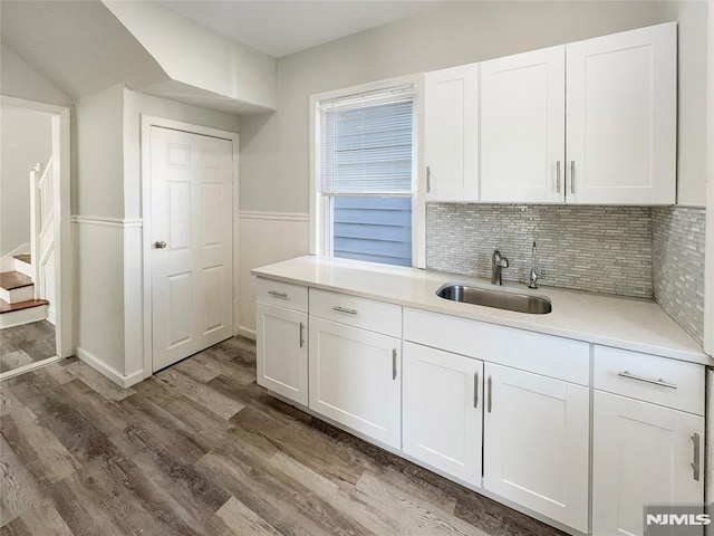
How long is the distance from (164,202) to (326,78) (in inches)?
64.9

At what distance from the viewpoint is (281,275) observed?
231 centimetres

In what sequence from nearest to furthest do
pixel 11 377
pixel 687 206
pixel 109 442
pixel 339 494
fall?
pixel 687 206 → pixel 339 494 → pixel 109 442 → pixel 11 377

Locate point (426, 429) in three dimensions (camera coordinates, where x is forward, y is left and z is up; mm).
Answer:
(1796, -348, -804)

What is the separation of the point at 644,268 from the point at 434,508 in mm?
1573

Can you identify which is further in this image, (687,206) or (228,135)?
(228,135)

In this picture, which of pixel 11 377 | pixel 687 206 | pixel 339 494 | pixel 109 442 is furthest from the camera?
pixel 11 377

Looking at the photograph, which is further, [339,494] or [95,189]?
[95,189]

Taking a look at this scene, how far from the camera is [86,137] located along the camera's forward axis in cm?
292

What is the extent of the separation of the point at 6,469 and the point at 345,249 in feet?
7.89

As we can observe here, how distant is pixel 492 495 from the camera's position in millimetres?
1683

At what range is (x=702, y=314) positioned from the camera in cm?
121

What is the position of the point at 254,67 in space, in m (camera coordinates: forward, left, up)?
(3.00, 0.85, 1.67)

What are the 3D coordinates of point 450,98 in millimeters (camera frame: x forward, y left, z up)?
(1998, -517, 938)

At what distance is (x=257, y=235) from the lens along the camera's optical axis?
137 inches

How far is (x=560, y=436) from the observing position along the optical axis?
1.45 m

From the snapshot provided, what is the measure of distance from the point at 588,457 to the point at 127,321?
2.97m

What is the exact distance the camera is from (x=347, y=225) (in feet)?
9.87

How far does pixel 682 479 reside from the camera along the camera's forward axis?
124cm

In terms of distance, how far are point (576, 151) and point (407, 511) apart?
5.99 ft

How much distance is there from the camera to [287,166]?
10.5 ft

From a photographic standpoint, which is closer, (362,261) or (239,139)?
(362,261)

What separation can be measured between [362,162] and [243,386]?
6.37 ft
